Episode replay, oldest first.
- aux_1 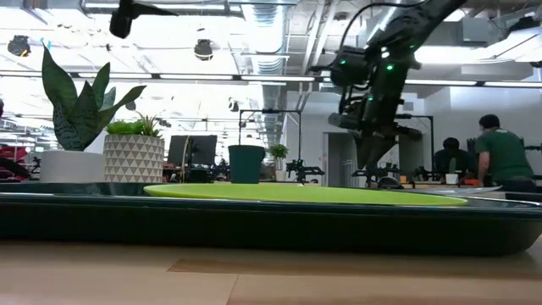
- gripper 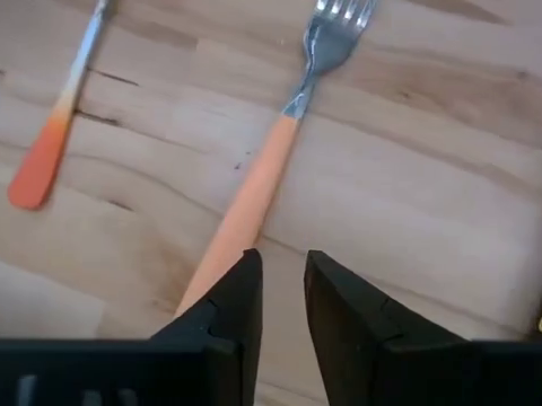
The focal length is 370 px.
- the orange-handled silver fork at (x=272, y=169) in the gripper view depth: 16.4 cm
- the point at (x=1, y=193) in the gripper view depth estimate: 16.8 cm
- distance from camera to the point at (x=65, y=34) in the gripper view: 17.0 cm
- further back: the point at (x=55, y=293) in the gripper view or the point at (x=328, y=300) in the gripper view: The point at (x=55, y=293) in the gripper view
